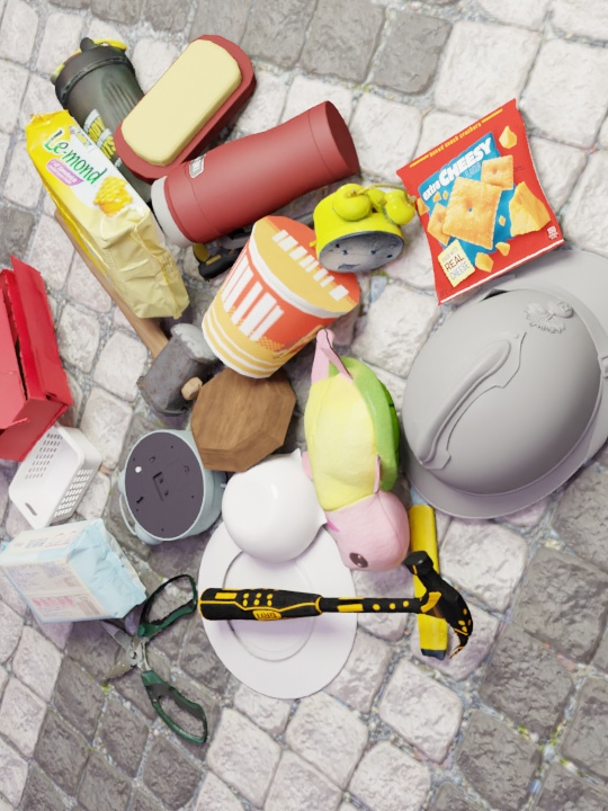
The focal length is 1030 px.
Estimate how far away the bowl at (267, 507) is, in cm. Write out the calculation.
Opposite edges: (254, 465), (294, 559)
Physical size across the line of sight ≈ 10.5 cm
Size in the image = sqrt((294 - 254)^2 + (559 - 465)^2) = 102 px
Distance = focal length * physical size / size in the image = 1030 * 10.5 / 102 = 106.0 cm
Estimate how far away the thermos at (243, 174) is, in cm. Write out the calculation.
Opposite edges: (157, 221), (348, 131)
Physical size across the line of sight ≈ 21.4 cm
Size in the image = sqrt((348 - 157)^2 + (221 - 131)^2) = 211 px
Distance = focal length * physical size / size in the image = 1030 * 21.4 / 211 = 104.5 cm
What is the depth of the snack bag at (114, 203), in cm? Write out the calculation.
Opposite edges: (30, 120), (182, 314)
Physical size across the line of sight ≈ 26.9 cm
Size in the image = sqrt((182 - 30)^2 + (314 - 120)^2) = 246 px
Distance = focal length * physical size / size in the image = 1030 * 26.9 / 246 = 112.6 cm
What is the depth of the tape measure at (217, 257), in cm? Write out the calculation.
Opposite edges: (193, 255), (249, 235)
Physical size across the line of sight ≈ 6.4 cm
Size in the image = sqrt((249 - 193)^2 + (255 - 235)^2) = 59 px
Distance = focal length * physical size / size in the image = 1030 * 6.4 / 59 = 111.7 cm
